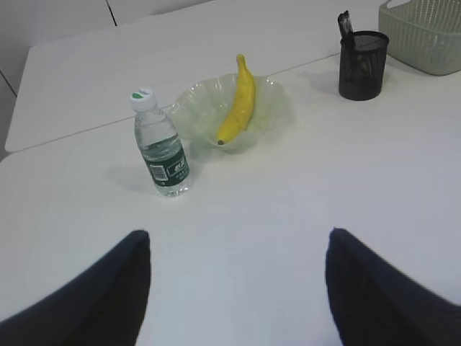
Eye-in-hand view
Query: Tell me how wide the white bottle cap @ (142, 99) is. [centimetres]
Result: 3.2 cm.
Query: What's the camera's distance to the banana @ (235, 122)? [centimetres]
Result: 62.2 cm.
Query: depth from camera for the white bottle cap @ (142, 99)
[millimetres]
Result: 449 mm.
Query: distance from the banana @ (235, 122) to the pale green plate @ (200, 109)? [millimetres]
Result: 105 mm.
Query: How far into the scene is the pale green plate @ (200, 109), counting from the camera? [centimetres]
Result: 69.4 cm.
